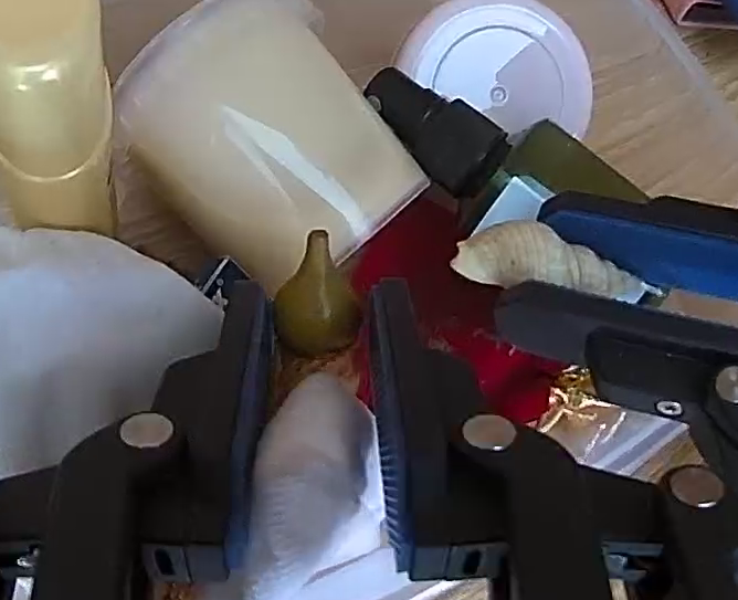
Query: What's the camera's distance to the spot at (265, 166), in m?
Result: 0.147 m
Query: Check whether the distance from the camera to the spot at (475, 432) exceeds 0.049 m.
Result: yep
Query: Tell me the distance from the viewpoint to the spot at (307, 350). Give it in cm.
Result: 12.2 cm
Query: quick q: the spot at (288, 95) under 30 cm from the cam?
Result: yep
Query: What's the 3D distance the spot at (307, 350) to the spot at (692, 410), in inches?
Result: 2.7 in
